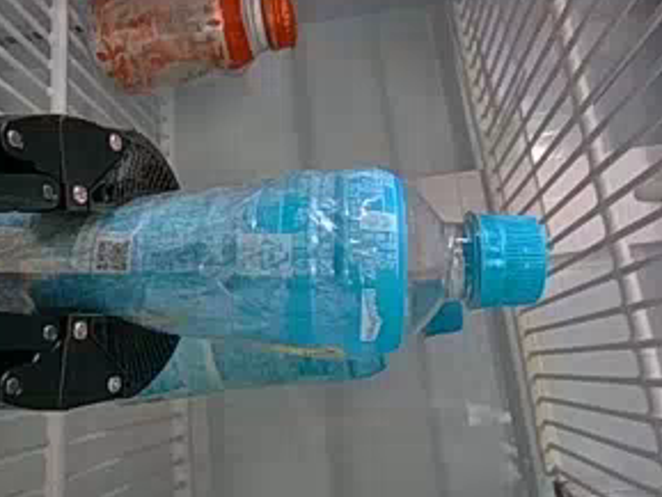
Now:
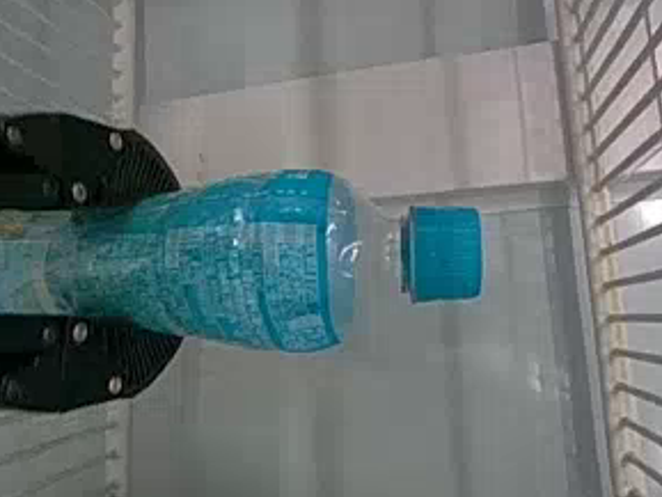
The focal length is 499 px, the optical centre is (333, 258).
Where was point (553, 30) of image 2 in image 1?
[479, 162]
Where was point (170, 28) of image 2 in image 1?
[202, 153]
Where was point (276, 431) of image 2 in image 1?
[303, 456]
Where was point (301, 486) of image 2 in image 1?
[325, 496]
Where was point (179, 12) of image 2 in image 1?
[209, 141]
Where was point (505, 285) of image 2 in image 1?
[461, 335]
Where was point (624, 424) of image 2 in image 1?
[545, 424]
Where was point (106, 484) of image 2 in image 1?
out of view
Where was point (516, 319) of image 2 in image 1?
[470, 359]
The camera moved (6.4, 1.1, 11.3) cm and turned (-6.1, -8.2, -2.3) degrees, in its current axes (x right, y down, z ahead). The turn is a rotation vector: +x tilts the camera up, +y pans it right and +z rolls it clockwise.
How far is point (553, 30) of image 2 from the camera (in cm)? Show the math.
Match in image 1: (479, 162)
Lens distortion: small
Corrected for the turn = (479, 162) rotated by (6.1, 8.2, 2.3) degrees = (571, 106)
Shift in y = 106 - 30 = 76 px
Pixels from centre = 106 - 258 = -152 px
Depth = (focal length × move down - pixels from centre × move ahead) / shift = (499 × 1.1 - (-152) × 11.3) / 76 = (548.9 - (-1717.6)) / 76 = 2266.5 / 76 = 29.8 cm
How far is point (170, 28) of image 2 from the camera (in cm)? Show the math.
Match in image 1: (202, 153)
Lens distortion: small
Corrected for the turn = (202, 153) rotated by (6.1, 8.2, 2.3) degrees = (279, 96)
Shift in x = 279 - 170 = 109 px
Pixels from centre = 279 - 333 = -54 px
Depth = (focal length × move right - pixels from centre × move ahead) / shift = (499 × 6.4 - (-54) × 11.3) / 109 = (3193.6 - (-610.2)) / 109 = 3803.8 / 109 = 34.9 cm
